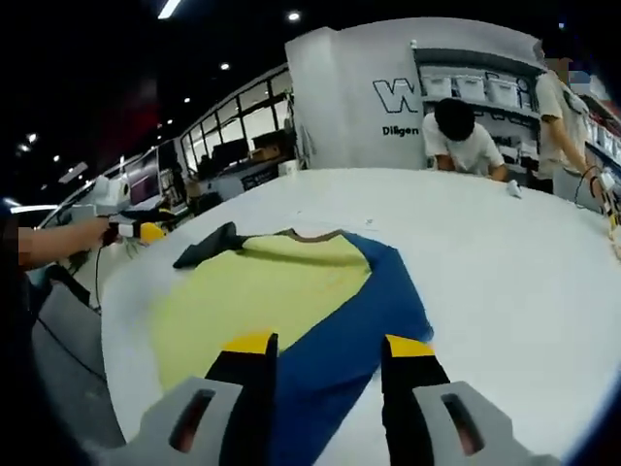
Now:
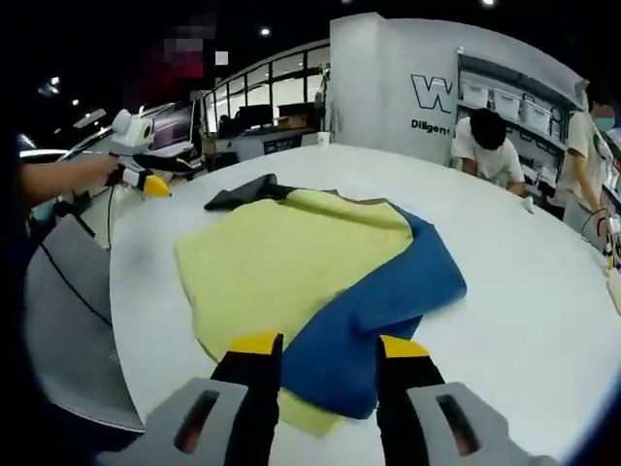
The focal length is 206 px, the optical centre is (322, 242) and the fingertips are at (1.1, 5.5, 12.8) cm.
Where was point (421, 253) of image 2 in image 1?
[379, 289]
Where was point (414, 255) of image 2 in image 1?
[372, 293]
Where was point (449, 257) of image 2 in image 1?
[412, 288]
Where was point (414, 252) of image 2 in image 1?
[372, 289]
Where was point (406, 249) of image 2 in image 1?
[362, 287]
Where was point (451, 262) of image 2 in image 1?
[414, 294]
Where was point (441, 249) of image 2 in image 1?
[402, 280]
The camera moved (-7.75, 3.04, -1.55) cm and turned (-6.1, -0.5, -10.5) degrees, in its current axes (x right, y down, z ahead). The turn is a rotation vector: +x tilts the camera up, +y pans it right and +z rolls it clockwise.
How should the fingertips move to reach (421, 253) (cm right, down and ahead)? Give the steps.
In image 1: (379, 289)
Lens distortion: too large to triangulate
Depth ≈ 25.9 cm
Right of the camera ≈ 13.6 cm
Down from the camera ≈ 1.5 cm
From the fingertips = (right, down, depth) - fingertips = (13.6, 1.5, 25.9) - (1.1, 5.5, 12.8) = (12.5, -4.0, 13.1) cm
If I closed now, would that point be between the fingertips? no
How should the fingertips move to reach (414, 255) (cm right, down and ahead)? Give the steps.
In image 1: (372, 293)
Lens distortion: too large to triangulate
Depth ≈ 25.6 cm
Right of the camera ≈ 12.4 cm
Down from the camera ≈ 1.7 cm
From the fingertips = (right, down, depth) - fingertips = (12.4, 1.7, 25.6) - (1.1, 5.5, 12.8) = (11.3, -3.8, 12.8) cm
If I closed now, would that point be between the fingertips? no
